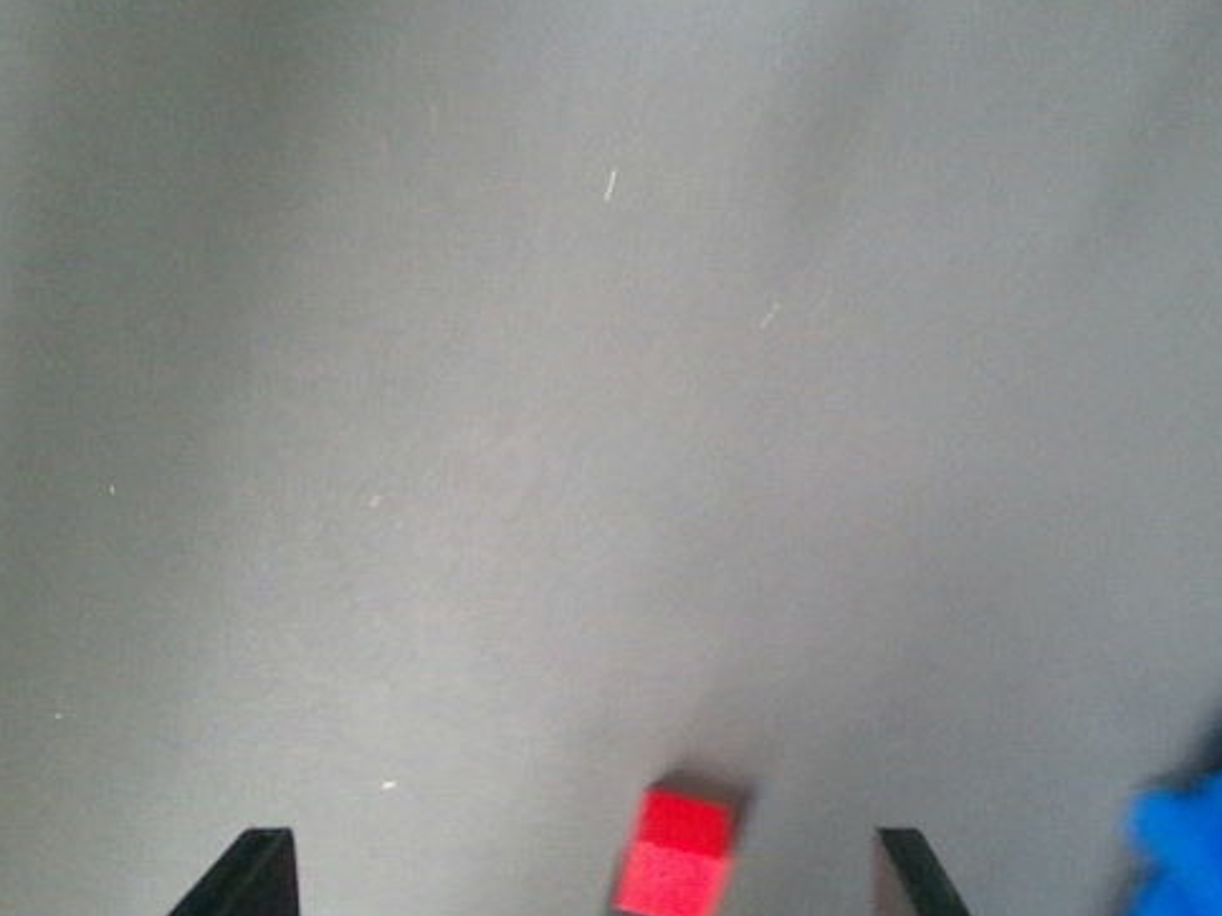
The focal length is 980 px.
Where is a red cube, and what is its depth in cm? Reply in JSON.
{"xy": [676, 869], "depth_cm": 38.2}
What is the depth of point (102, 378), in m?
0.371
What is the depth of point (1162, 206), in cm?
32.0
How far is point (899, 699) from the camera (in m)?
0.388
